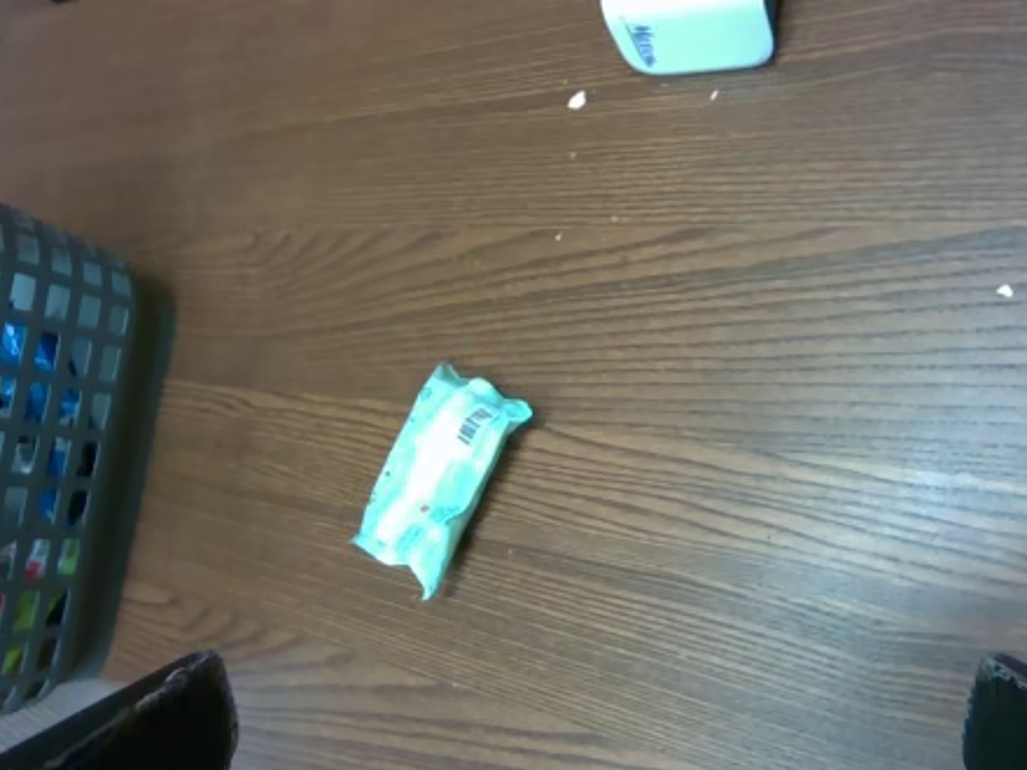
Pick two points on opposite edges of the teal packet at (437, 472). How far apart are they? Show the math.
Actual size ≈ 12.2 cm
Edges: (388, 563), (487, 383)
Size in pixels = √((487 - 388)² + (563 - 383)²) = 205 px
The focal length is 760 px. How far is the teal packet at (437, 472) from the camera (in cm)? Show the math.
Distance from the camera = focal length × actual size / size in pixels = 760 × 12.2 / 205 = 45.2 cm
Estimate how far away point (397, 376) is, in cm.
50.8
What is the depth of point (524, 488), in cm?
45.3
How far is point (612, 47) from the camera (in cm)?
47.1
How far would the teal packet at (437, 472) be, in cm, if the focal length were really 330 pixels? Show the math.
Distance from the camera = focal length × actual size / size in pixels = 330 × 12.2 / 205 = 19.6 cm
